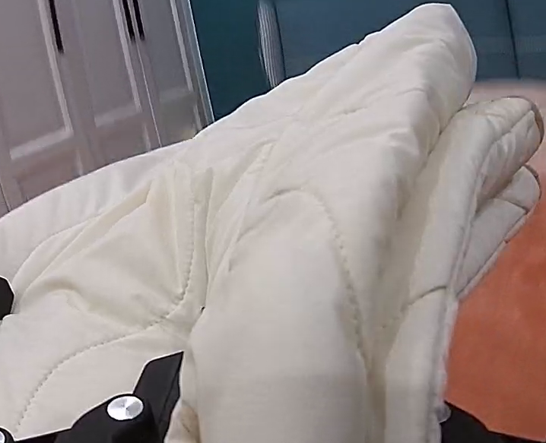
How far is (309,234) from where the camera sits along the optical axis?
0.271 ft

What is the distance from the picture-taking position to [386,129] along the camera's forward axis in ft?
0.32

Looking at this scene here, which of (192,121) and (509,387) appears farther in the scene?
(192,121)

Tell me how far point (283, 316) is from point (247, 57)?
211.3 cm

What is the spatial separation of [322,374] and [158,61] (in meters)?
2.06

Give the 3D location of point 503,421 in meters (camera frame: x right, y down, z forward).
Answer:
(0.266, 0.236, 0.465)

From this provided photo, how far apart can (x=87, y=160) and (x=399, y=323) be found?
165.2cm

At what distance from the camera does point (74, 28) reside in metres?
1.51

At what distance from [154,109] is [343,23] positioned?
0.85m

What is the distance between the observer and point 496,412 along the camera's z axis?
18.92 inches

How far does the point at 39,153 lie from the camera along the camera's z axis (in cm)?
137.9

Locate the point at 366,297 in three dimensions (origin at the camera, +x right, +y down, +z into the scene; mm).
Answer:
(16, 13, 77)

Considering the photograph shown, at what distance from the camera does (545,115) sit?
107.3cm

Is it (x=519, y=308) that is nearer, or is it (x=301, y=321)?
(x=301, y=321)

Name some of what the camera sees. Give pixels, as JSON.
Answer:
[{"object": "jacket", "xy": [279, 199]}]

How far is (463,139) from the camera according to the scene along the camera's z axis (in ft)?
0.35

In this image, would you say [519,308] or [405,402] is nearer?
[405,402]

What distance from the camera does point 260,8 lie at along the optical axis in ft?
6.07
